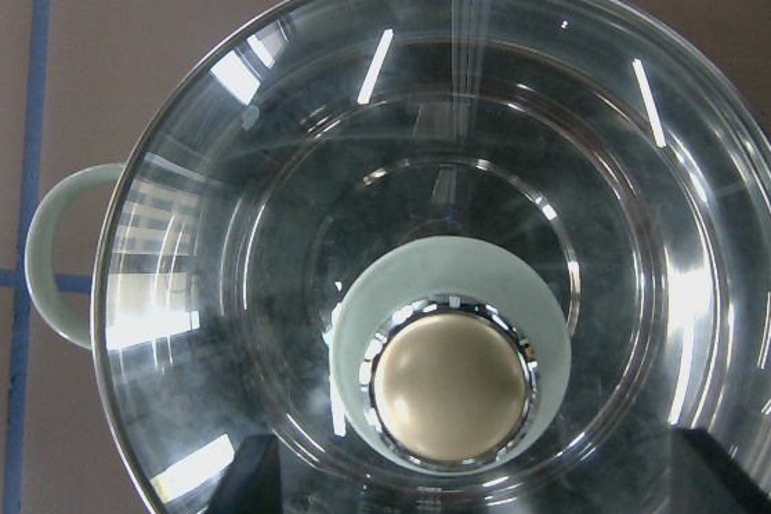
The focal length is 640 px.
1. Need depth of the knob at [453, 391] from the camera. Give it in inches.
5.8 inches.
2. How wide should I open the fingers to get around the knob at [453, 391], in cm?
3.7 centimeters.
